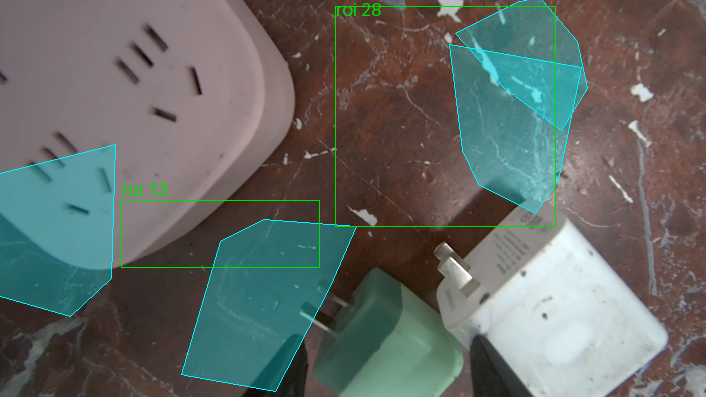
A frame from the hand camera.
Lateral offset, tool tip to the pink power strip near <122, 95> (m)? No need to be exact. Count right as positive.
-0.08
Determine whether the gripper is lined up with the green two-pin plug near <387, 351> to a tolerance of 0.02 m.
Yes.
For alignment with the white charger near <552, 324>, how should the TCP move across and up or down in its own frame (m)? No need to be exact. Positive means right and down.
0.05, -0.01
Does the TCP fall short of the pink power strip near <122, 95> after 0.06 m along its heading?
No.
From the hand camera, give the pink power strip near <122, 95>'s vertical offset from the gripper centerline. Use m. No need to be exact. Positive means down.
-0.07
